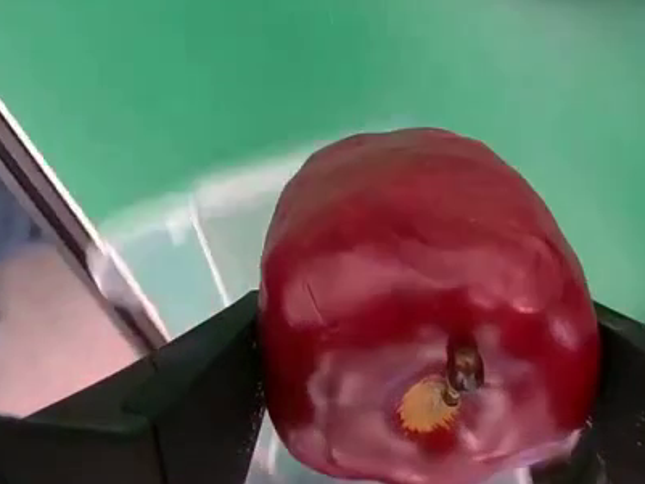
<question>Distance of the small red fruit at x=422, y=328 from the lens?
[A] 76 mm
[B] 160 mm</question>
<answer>A</answer>
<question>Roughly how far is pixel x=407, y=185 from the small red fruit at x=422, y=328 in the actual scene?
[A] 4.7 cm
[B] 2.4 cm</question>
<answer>B</answer>
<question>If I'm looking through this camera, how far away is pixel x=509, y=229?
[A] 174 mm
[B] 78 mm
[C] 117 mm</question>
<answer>B</answer>
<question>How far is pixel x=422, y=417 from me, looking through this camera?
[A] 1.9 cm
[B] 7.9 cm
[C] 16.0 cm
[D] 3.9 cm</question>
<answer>B</answer>
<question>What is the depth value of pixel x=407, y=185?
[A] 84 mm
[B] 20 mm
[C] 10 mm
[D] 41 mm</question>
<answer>A</answer>
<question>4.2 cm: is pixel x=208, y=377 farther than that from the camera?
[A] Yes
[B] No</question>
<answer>A</answer>
